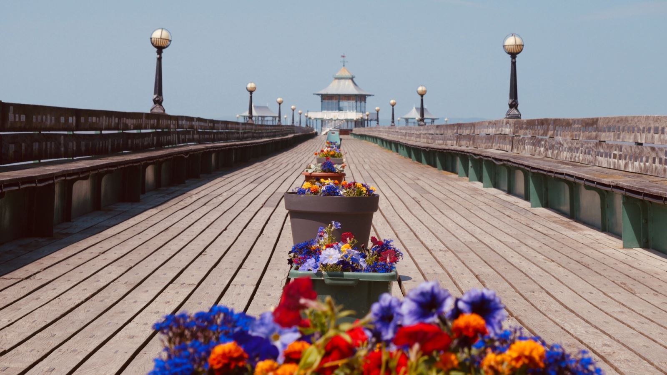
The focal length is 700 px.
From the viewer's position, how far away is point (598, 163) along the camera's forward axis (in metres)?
9.37

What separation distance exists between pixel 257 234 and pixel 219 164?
12.6 meters

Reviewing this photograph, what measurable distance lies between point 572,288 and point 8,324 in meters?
4.16

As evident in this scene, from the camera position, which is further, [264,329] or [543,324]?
[543,324]

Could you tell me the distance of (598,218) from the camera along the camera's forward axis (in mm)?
8883

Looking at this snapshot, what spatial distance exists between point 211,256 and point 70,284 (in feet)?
5.27

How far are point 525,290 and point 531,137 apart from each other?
793 centimetres

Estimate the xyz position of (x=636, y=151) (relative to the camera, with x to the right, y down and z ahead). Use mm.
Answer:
(3498, -421, 8094)

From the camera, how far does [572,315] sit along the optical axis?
189 inches

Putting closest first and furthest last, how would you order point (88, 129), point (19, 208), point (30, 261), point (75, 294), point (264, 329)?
point (264, 329) → point (75, 294) → point (30, 261) → point (19, 208) → point (88, 129)

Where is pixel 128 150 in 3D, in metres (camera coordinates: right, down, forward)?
(-3.63, -0.65, 12.44)

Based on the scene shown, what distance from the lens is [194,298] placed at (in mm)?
5195

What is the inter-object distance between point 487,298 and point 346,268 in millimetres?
2662

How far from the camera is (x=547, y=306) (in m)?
5.05

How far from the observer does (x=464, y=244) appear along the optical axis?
7.73m

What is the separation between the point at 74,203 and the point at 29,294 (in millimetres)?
4312

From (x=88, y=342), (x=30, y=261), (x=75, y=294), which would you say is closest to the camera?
(x=88, y=342)

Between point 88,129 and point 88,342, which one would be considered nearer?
point 88,342

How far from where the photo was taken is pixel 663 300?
5.27 meters

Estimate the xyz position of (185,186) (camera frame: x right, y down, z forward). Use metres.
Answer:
(-3.07, -0.03, 14.53)

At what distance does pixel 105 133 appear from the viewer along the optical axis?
36.4ft

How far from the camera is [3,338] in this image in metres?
4.16

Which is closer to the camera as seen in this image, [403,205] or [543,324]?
[543,324]
